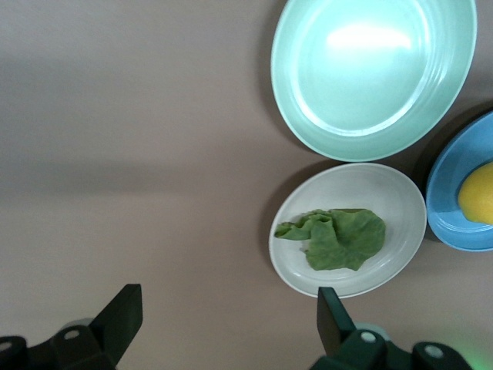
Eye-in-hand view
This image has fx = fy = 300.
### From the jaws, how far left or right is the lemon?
0.272 meters right.

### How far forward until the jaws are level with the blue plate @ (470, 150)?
0.192 meters.

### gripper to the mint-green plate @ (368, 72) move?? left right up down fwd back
0.134 meters right; 0.169 meters up; 0.159 meters forward.

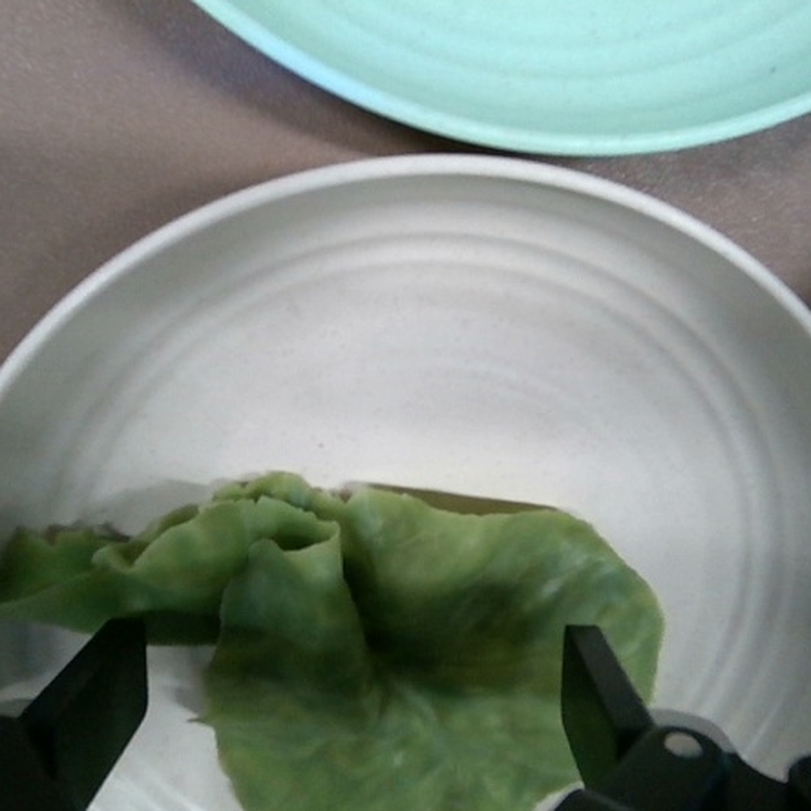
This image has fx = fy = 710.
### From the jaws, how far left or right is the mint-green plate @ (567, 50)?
0.040 meters right.

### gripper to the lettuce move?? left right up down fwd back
0.007 meters right; 0.014 meters up; 0.014 meters back.

